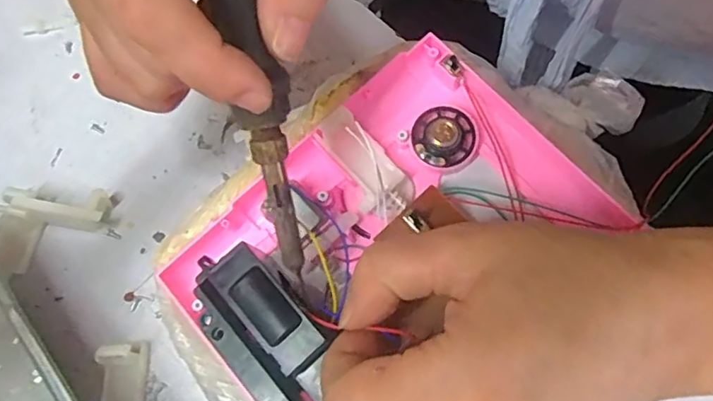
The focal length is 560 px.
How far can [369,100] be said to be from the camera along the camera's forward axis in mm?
255

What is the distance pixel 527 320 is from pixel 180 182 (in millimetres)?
204

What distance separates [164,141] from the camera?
30.5 cm

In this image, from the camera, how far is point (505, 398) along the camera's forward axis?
5.76 inches

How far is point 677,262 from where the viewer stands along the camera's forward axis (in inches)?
6.66

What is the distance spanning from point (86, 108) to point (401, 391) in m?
0.247

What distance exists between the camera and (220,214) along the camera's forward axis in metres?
0.248

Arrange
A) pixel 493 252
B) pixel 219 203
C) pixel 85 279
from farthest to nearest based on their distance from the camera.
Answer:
pixel 85 279 > pixel 219 203 > pixel 493 252

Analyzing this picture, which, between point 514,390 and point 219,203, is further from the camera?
point 219,203

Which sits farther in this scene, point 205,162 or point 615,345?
point 205,162

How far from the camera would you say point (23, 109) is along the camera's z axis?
0.315 metres

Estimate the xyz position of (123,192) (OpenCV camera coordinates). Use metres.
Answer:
(-0.122, -0.004, 0.299)

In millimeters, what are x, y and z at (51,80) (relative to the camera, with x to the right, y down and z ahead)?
(-171, -67, 321)

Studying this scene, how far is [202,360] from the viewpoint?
245mm

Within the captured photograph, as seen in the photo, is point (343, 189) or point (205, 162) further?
point (205, 162)

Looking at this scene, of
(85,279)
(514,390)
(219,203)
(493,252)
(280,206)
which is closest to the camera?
(514,390)

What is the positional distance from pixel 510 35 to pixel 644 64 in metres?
0.085

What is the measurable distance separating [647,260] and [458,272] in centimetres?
5.9

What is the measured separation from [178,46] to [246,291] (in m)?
0.093

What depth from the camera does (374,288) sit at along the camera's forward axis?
18.9 centimetres

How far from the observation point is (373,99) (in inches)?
10.08

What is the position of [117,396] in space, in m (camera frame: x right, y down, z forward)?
(-0.108, 0.089, 0.263)

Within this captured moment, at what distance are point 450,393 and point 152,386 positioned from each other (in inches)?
6.86
